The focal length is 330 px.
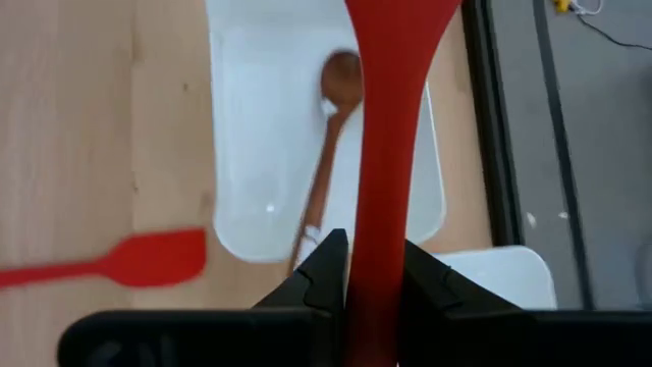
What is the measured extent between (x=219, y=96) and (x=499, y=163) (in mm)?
252

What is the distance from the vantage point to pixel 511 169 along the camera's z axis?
0.30 m

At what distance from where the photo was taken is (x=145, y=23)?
25.3 centimetres

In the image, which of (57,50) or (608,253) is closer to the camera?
(57,50)

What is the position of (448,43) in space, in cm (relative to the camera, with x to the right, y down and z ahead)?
(11.9, -13.9, 32.1)

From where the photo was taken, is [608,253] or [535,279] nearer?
[535,279]

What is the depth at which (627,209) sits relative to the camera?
147.6 centimetres

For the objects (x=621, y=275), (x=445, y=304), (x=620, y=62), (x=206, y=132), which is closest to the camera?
(x=445, y=304)

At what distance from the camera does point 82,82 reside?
0.776ft

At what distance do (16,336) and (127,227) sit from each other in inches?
3.51

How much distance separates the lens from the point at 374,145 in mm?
63

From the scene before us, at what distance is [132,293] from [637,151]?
6.842 feet

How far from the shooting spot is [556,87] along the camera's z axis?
1489 millimetres

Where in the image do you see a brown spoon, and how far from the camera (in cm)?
(328,162), 22.2 cm

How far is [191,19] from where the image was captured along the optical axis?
0.861 feet

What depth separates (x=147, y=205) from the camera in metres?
0.24

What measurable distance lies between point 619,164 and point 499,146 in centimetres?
169.3

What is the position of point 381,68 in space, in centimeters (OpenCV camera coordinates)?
(1.0, -2.2, 6.2)

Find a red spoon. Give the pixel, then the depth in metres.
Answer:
(392, 61), 0.061 metres
